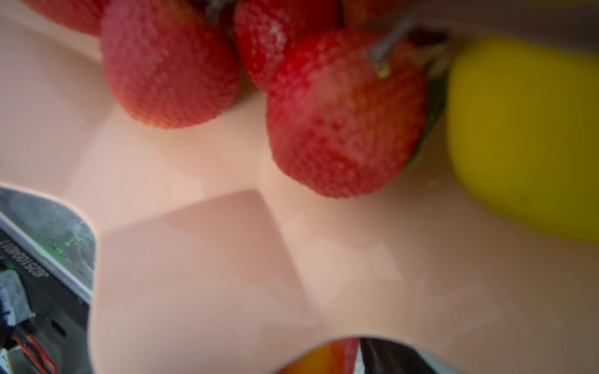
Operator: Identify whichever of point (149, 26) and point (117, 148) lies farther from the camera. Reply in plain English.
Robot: Point (117, 148) is the more distant one.
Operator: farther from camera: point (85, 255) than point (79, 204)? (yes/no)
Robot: Yes.
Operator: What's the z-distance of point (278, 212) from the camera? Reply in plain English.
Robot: 70 millimetres, roughly.
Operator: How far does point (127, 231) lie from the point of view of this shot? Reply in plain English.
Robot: I'd say 64 millimetres.
